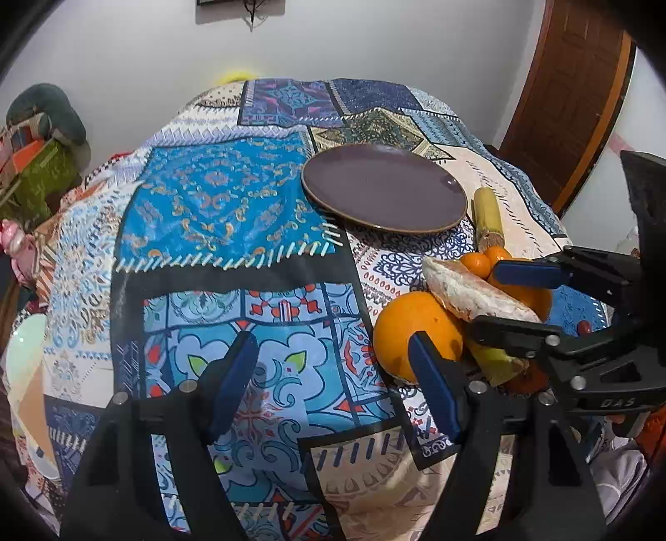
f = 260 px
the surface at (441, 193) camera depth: 11.1 inches.
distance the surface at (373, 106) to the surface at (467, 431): 21.4 inches.
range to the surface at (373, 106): 17.4 inches.
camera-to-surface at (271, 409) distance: 5.3 inches.
